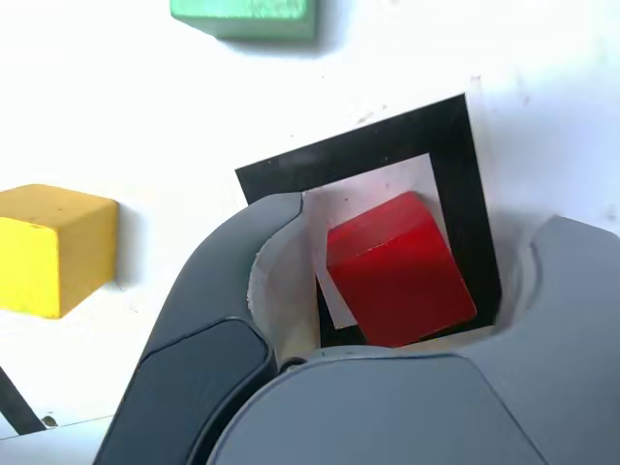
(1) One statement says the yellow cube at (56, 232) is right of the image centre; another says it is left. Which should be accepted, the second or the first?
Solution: the second
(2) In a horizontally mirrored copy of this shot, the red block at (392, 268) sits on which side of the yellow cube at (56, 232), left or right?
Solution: left
